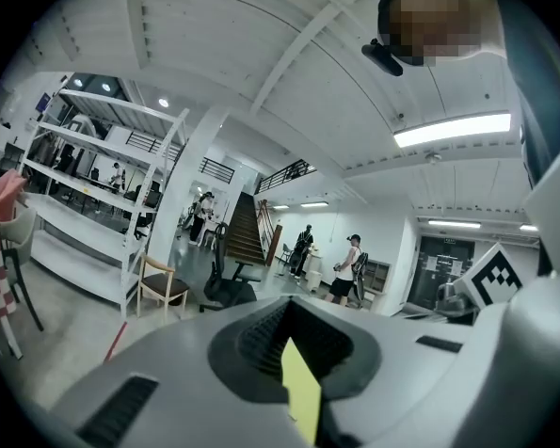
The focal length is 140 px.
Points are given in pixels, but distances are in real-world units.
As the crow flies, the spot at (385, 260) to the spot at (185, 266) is 383 centimeters.
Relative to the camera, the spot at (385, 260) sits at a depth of 242 centimeters.
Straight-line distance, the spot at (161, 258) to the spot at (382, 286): 358 centimeters.
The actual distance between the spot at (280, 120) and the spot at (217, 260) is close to 209 centimeters.
